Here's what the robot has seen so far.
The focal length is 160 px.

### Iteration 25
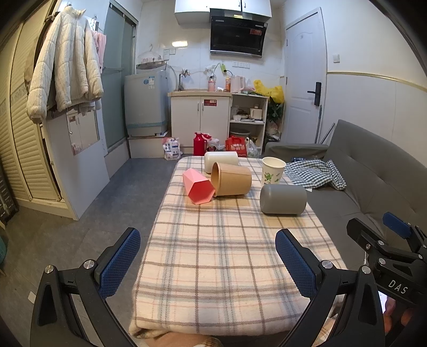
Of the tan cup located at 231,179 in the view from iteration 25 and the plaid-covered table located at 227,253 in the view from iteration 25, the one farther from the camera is the tan cup.
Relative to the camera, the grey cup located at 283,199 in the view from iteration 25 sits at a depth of 34 centimetres.

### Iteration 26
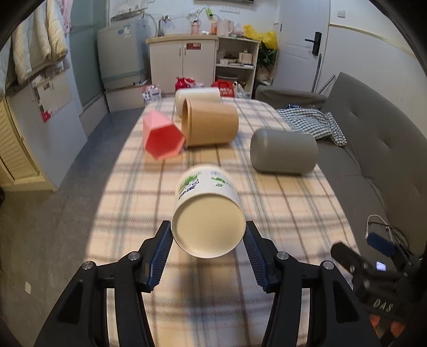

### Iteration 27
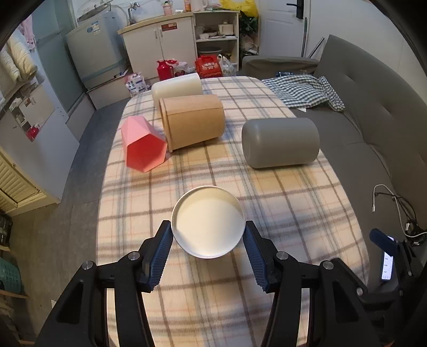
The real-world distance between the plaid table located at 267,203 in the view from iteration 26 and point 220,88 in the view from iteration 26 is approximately 169 centimetres.
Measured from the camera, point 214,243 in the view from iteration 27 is 11 centimetres away.
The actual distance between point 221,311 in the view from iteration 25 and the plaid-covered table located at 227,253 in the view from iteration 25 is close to 11 centimetres.
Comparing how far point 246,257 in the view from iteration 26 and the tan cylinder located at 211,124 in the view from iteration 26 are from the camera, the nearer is point 246,257 in the view from iteration 26.
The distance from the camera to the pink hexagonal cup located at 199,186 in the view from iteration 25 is 38 centimetres.
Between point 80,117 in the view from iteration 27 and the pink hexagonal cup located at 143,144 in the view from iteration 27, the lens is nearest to the pink hexagonal cup located at 143,144 in the view from iteration 27.
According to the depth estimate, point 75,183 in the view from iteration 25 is 93 centimetres from the camera.
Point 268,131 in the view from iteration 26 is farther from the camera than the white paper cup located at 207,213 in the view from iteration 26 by 13 centimetres.
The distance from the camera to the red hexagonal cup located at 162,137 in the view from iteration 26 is 25 centimetres.
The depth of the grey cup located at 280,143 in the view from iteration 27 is 19 centimetres.
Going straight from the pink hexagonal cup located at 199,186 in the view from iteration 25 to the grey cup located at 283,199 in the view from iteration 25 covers 20 centimetres.
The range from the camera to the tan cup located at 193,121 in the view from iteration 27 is 22 centimetres.
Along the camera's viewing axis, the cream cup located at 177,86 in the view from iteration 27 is 28 centimetres out.
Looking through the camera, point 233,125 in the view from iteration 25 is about 208 centimetres away.
